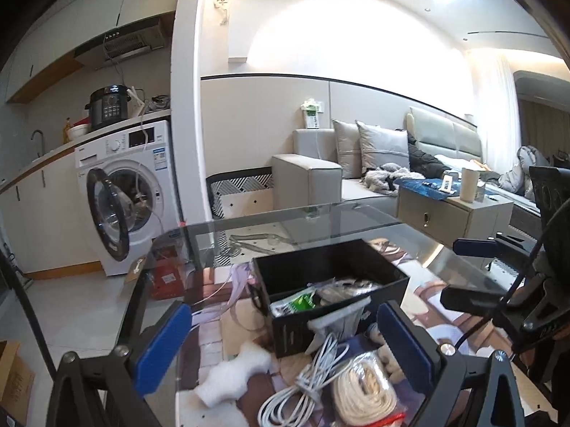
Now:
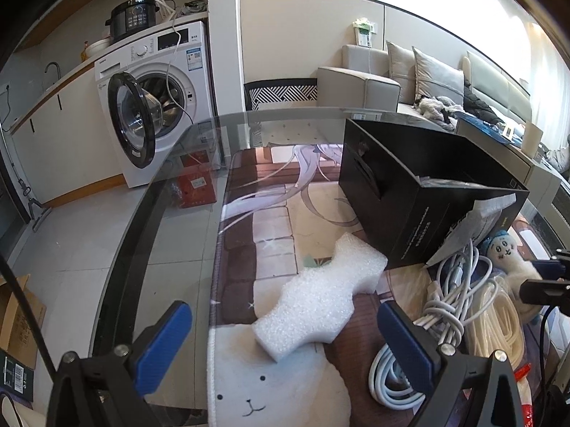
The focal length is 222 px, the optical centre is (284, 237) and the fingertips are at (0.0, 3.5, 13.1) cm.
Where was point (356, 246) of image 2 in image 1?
[252, 347]
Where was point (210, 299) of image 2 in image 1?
[175, 378]
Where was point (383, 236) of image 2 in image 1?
[271, 339]
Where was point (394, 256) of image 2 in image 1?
[277, 351]
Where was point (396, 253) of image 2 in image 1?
[278, 350]
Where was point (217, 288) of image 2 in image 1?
[179, 372]
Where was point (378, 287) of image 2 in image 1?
[271, 369]
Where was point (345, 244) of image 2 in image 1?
[245, 346]
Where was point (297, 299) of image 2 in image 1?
[216, 377]
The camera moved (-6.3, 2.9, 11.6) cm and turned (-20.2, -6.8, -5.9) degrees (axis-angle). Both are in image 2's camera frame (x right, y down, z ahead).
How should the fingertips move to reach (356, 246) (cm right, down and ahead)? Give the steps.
Same point in image 1: (252, 347)
Lens distortion: too large to triangulate
Estimated depth ~ 14.1 cm
Right of the camera = (x - centre x) * depth / focal length = (356 - 284) * 14.1 / 222 = 4.6 cm
Down from the camera = (y - centre y) * depth / focal length = (246 - 237) * 14.1 / 222 = 0.6 cm
Offset = (right, down, depth) - fingertips = (4.6, 0.6, 14.1) - (0.0, 3.5, 13.1) = (4.6, -2.9, 1.0) cm
Between the fingers? no
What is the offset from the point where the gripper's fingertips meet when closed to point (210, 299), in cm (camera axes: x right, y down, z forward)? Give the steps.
Same point in image 1: (175, 378)
Lens distortion: too large to triangulate
Estimated depth ~ 14.1 cm
Right of the camera ~ -5.1 cm
Down from the camera ~ 4.2 cm
Offset = (right, down, depth) - fingertips = (-5.1, 4.2, 14.1) - (0.0, 3.5, 13.1) = (-5.1, 0.7, 1.0) cm
Between the fingers? no
